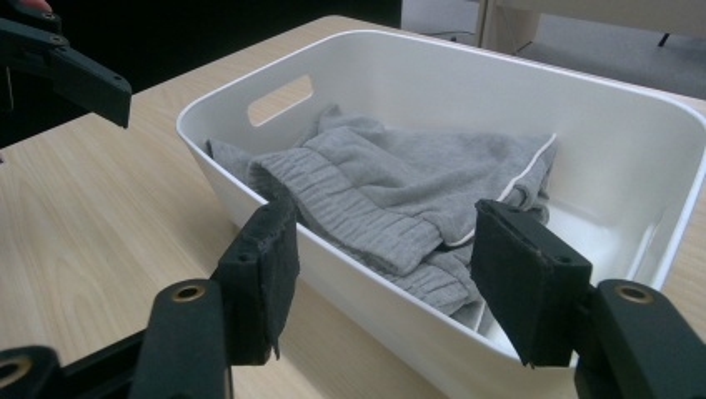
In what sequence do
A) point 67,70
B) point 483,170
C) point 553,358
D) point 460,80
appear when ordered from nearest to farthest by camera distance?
1. point 553,358
2. point 67,70
3. point 483,170
4. point 460,80

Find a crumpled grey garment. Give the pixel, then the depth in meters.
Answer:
(392, 187), 0.252 meters

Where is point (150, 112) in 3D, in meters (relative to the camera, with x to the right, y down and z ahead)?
(-0.251, -0.109, 0.448)

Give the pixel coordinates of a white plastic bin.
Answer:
(502, 75)

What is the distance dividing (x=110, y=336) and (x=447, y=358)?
21.7cm

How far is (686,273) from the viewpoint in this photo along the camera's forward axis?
22.9cm

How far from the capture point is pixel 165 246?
0.938 ft

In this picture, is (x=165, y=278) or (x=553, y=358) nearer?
(x=553, y=358)

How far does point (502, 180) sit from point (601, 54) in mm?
2241

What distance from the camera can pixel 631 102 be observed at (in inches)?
8.61

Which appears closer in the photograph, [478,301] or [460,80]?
[478,301]

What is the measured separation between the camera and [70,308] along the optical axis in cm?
25.3

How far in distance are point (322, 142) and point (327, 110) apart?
9.4cm

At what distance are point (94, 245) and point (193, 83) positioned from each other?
282 mm

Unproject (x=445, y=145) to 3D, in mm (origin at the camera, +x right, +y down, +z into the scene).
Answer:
(76, -44, 297)

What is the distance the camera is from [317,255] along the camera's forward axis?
172mm

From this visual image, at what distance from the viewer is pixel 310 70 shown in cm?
31.7

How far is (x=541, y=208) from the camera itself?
22.7 cm

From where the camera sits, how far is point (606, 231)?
0.835ft
